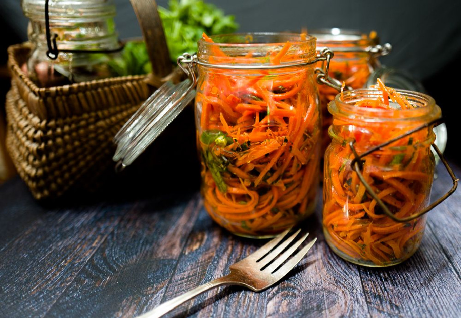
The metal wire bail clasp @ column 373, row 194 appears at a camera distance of 0.392 metres.
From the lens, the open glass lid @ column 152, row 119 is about 0.464 metres away.
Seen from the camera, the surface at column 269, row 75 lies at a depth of 0.440 metres.
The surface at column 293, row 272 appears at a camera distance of 0.442 metres.
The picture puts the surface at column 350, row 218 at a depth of 0.430 metres.
